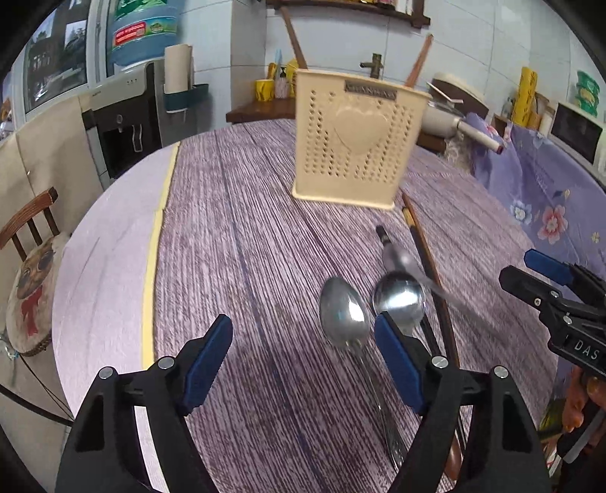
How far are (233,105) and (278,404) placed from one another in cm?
93.7

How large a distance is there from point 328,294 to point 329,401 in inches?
2.93

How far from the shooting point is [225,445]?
0.324ft

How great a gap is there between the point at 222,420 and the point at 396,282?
0.157 m

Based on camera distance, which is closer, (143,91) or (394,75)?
(143,91)

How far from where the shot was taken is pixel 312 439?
10.7 cm

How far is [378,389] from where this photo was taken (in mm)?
131

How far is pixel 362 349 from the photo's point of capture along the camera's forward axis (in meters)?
0.153

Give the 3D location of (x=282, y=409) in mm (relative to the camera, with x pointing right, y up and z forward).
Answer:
(-13, -96, 120)

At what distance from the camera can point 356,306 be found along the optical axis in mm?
153

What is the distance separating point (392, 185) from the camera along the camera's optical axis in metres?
0.255

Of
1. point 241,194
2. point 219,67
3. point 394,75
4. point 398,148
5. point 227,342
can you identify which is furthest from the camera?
point 394,75

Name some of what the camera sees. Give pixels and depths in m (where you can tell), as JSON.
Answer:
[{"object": "cream utensil caddy", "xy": [354, 144], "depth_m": 0.222}, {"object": "wooden chair", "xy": [29, 210]}, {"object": "water dispenser", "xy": [125, 114]}]

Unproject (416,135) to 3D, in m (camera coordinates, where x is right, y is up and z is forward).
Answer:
(0.120, 0.127, 0.205)

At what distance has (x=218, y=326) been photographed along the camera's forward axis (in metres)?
0.098

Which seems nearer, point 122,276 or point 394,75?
point 122,276

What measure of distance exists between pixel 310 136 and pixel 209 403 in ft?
0.825

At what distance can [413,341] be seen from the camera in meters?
0.085
